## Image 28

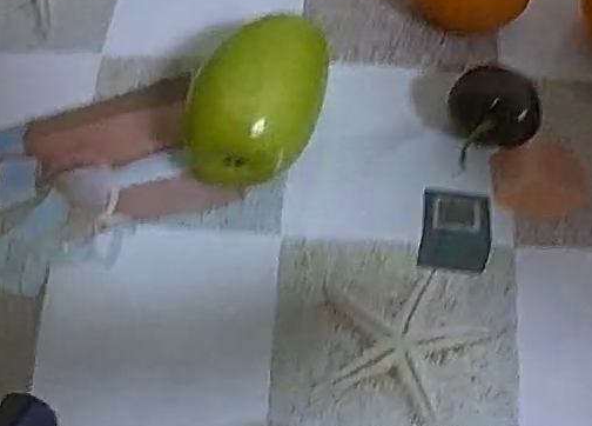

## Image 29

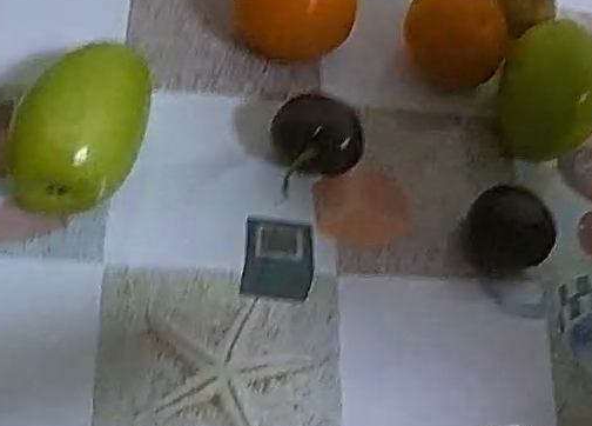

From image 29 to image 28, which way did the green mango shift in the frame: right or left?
Right

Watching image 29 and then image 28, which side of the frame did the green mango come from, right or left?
Left

